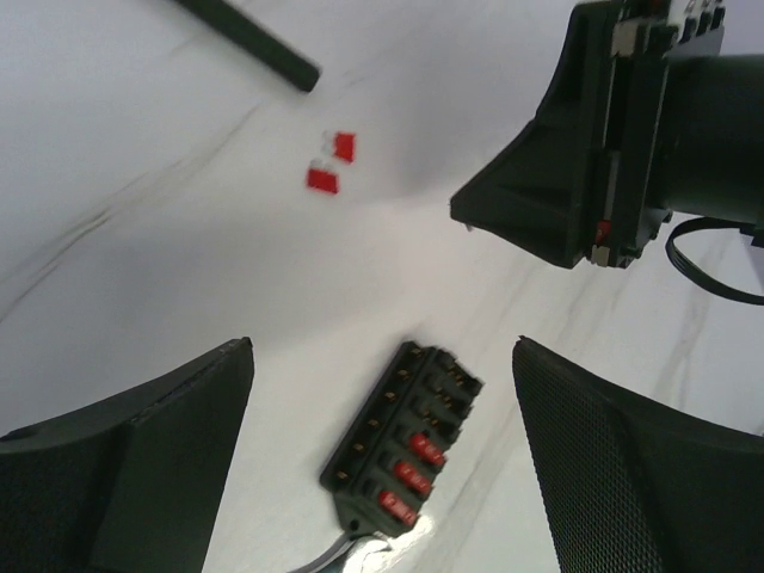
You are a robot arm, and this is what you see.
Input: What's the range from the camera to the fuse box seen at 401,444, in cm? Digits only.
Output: 22.9
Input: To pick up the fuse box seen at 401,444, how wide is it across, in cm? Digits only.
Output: 5.1
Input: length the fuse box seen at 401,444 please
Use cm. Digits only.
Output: 10.5
